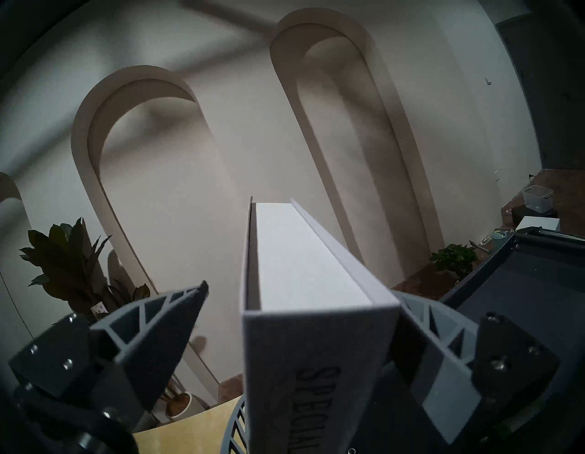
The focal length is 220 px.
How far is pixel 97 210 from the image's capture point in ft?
3.75

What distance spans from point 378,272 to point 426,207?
64.5 cm

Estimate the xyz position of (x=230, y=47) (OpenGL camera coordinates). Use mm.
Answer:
(-340, 1054, -1184)

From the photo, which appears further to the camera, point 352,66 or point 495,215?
point 495,215

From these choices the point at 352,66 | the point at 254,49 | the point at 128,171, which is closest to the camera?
the point at 254,49

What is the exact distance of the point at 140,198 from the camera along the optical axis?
1340 mm

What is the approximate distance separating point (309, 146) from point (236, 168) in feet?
1.89

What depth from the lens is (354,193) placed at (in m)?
1.66

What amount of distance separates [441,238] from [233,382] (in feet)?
6.45

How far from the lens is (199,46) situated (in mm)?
1144

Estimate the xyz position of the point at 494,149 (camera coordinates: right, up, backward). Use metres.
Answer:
(2.243, 0.831, -2.014)

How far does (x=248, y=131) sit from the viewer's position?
1266 mm

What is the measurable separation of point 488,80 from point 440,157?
1.66 metres

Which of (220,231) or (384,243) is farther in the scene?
(384,243)

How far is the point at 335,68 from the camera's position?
152.8 cm

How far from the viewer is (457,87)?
1.57 metres

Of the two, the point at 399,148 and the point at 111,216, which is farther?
the point at 399,148

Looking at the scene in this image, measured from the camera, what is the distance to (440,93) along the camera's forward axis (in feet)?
5.03

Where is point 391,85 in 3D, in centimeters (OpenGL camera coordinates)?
(74.4, 101.2, -146.3)

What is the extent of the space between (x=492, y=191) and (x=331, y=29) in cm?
198.2

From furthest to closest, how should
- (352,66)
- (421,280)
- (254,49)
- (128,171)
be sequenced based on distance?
1. (421,280)
2. (352,66)
3. (128,171)
4. (254,49)

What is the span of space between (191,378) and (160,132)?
5.333 feet

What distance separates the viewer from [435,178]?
5.172ft
